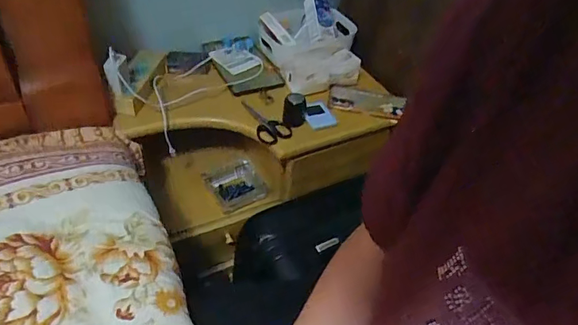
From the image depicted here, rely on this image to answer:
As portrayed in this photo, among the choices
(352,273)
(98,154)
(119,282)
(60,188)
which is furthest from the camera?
(98,154)

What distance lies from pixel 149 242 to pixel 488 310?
480 millimetres

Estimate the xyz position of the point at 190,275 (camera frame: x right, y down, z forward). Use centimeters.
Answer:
(-20.3, 23.3, 93.8)

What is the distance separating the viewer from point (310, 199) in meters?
0.834

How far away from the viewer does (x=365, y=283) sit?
414mm

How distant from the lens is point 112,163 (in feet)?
2.303

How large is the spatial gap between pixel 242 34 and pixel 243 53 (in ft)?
0.193

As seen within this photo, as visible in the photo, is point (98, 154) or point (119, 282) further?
point (98, 154)

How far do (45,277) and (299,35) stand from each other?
678mm

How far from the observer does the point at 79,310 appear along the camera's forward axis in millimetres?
532

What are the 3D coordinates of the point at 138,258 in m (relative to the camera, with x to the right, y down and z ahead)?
(-0.195, 0.124, 0.589)

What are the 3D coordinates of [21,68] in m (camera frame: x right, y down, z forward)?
(-0.412, -0.145, 0.701)

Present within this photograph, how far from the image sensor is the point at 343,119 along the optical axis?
2.898ft

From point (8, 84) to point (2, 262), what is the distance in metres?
0.298

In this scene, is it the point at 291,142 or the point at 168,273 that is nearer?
the point at 168,273

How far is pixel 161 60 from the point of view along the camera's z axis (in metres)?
0.969

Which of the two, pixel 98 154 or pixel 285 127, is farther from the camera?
pixel 285 127

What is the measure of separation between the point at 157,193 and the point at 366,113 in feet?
1.514

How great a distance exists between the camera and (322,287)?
0.424 meters

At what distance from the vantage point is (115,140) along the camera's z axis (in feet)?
2.503

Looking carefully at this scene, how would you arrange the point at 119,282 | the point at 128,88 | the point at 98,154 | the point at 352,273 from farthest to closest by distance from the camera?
the point at 128,88, the point at 98,154, the point at 119,282, the point at 352,273

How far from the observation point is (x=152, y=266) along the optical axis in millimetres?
584

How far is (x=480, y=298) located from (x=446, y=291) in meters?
0.018
